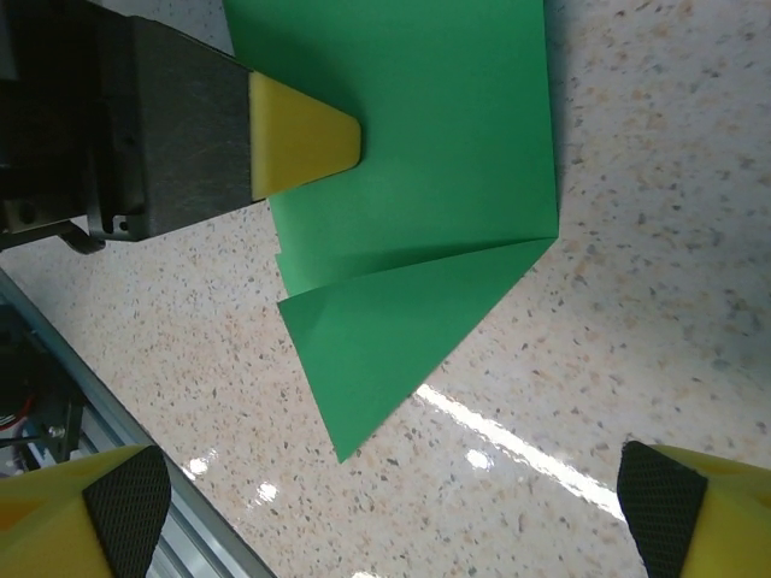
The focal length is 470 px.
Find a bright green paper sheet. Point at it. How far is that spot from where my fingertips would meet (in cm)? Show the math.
Where the fingertips would meet: pixel (394, 469), depth ≈ 9.3 cm
Bright green paper sheet: pixel (405, 246), depth ≈ 16.9 cm
Ahead = object depth - fingertip depth = 16.9 - 9.3 = 7.6 cm
Right of the fingertips ≈ 0.5 cm
Down from the fingertips ≈ -5.2 cm
Distance = √(ahead² + right² + down²) = √(7.6² + 0.5² + (-5.2)²) = 9.2 cm
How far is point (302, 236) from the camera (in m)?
0.183
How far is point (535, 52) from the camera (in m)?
0.143
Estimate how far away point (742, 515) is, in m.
0.063
